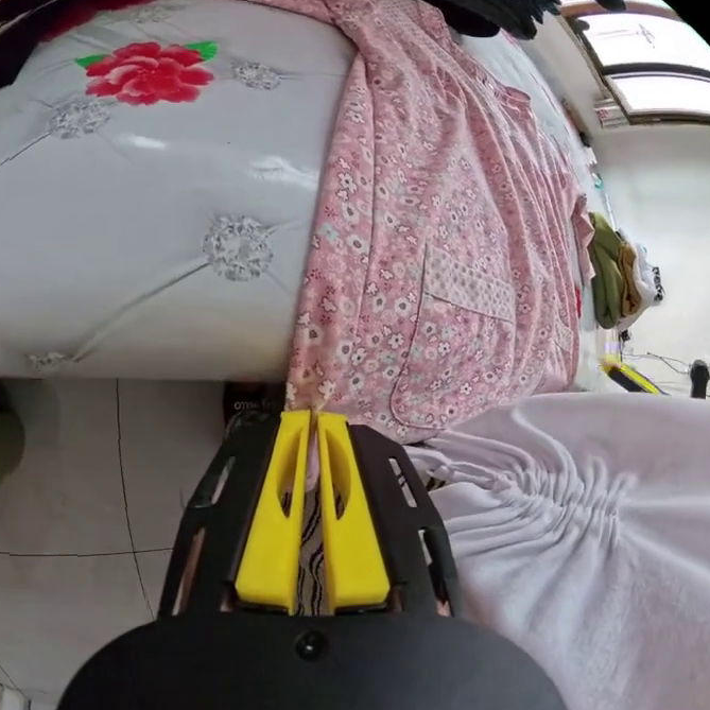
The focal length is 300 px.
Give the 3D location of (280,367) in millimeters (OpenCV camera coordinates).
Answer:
(-50, 8, 197)

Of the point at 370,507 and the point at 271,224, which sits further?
the point at 271,224

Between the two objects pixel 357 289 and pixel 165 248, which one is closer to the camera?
pixel 165 248

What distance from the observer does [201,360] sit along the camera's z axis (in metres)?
0.165

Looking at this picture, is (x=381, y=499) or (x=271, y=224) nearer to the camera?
(x=381, y=499)

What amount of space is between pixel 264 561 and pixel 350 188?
223mm

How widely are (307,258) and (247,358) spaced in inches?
2.87

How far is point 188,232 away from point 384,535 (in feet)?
0.544

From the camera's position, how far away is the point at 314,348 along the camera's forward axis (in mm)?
186

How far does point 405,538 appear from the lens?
6.7cm

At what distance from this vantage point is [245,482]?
0.254ft

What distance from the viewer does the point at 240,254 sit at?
0.520 feet

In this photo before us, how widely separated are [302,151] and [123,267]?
5.59 inches

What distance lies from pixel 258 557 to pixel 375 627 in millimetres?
32

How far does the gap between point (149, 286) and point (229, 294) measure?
0.044 m

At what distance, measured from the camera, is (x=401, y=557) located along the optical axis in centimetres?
6.1

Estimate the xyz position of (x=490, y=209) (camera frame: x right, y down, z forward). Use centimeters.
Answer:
(16.4, -17.9, 32.9)

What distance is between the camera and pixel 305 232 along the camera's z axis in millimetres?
183

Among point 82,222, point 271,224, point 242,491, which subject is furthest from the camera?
point 271,224

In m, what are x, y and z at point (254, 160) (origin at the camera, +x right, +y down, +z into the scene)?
(-0.058, -0.126, 0.165)

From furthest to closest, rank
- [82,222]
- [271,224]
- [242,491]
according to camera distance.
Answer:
1. [271,224]
2. [82,222]
3. [242,491]

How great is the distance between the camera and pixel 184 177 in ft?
0.452

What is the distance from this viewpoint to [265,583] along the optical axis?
0.168 ft
